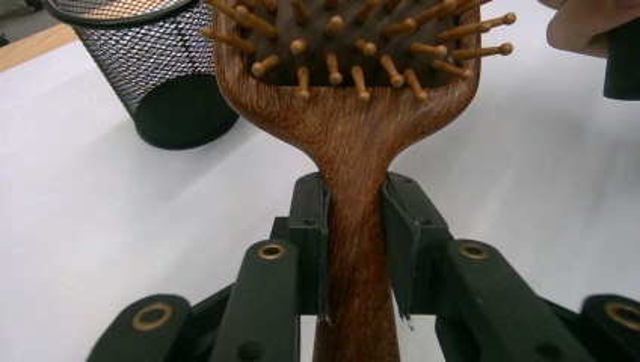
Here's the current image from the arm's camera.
> How far from the camera would you say the spot at (29, 272) is, in centimetres?
Roughly 18.5 centimeters.
> depth from camera for the spot at (325, 20)
Use centimetres.
Roughly 8.4 centimeters.
> I want to know how far the spot at (421, 35) is from the camera. Use centimetres.
Roughly 8.5 centimeters.
> Camera distance of the spot at (283, 52), in centimetres?
Roughly 8.3 centimeters.
> Along the viewing direction, how far away is the spot at (403, 205), in centimetres?
Roughly 8.0 centimeters.
> I'm trying to figure out if the spot at (421, 153) or the spot at (97, 269) is closer to the camera. Which?
The spot at (97, 269).
> Estimate the real-world distance between the spot at (421, 35) and the spot at (97, 269). Use centimetres.
Roughly 20.3 centimeters.
